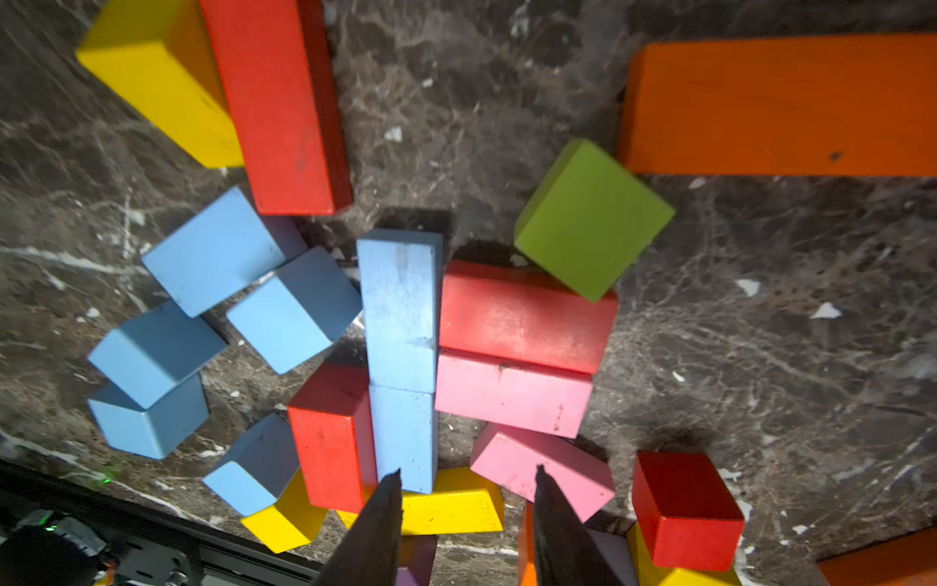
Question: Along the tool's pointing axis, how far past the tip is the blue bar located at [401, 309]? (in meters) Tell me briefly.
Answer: 0.047 m.

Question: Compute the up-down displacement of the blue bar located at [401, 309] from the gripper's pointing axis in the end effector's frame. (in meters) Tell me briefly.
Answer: Around 0.030 m up, I think.

